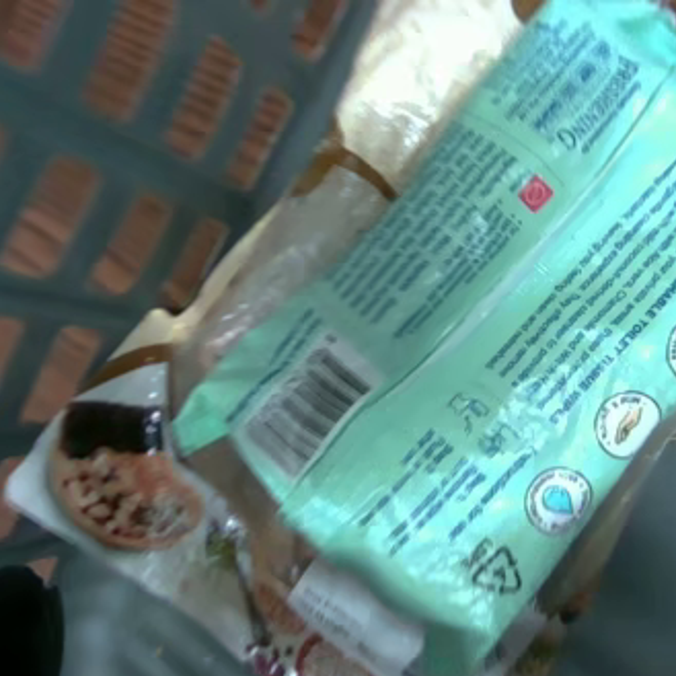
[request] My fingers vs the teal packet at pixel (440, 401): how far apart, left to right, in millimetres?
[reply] 14 millimetres to the right
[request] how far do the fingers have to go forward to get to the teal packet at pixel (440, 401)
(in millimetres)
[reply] around 39 millimetres
